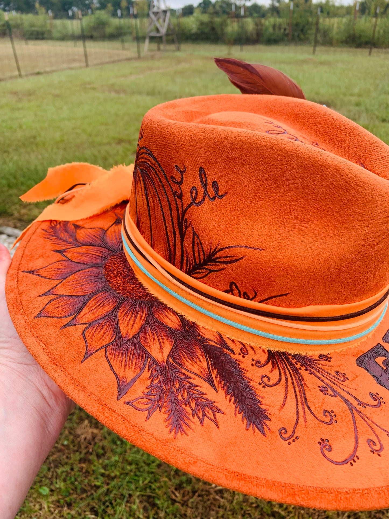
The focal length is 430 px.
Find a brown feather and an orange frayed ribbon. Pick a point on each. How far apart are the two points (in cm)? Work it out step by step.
Brown feather: at (258, 78), depth ≈ 36.8 cm
Orange frayed ribbon: at (80, 191), depth ≈ 40.0 cm
Offset across the image ≈ 18.6 cm
Depth offset = 40.0 − 36.8 = 3.2 cm
Distance = √(offset across the image² + depth offset²) = √(18.6² + 3.2²) = 18.9 cm
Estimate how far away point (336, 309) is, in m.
0.257
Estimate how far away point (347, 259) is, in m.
0.246
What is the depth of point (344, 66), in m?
0.555
